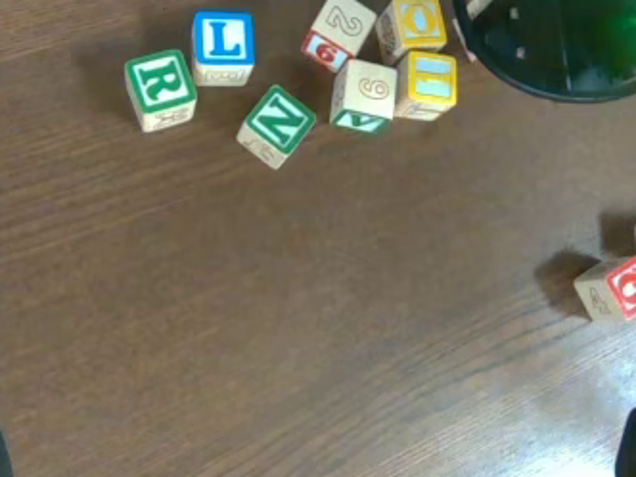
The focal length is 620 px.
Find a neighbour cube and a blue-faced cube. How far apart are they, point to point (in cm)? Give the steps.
Neighbour cube: pixel (280, 121), depth ≈ 33.4 cm
Blue-faced cube: pixel (225, 46), depth ≈ 33.2 cm
Offset across the image ≈ 5.0 cm
Depth offset = 33.4 - 33.2 = 0.2 cm
Straight-line distance = √(offset across the image² + depth offset²) = √(5.0² + 0.2²) = 5.0 cm
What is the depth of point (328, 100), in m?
0.377
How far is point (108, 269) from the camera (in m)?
0.329
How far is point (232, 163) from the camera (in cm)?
35.5
